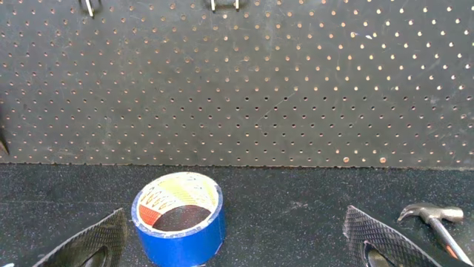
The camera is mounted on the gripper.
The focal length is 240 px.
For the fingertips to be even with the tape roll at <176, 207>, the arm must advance 150 millimeters.
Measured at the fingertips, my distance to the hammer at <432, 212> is 273 millimeters.
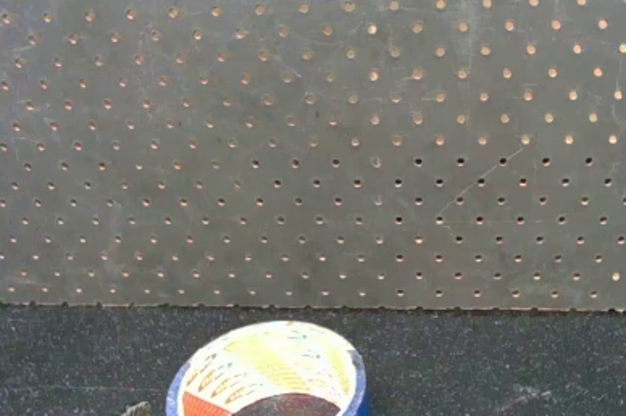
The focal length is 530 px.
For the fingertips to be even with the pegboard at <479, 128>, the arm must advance 241 millimeters.
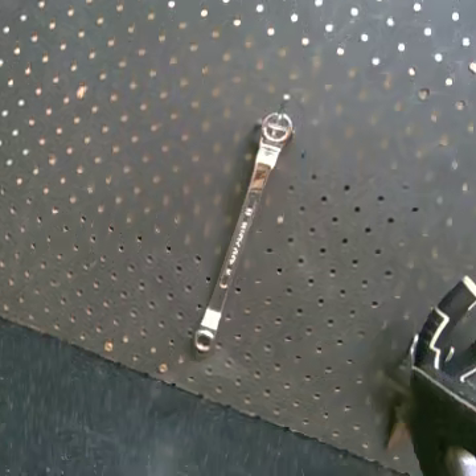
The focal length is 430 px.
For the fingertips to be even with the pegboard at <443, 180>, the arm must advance 236 millimeters.
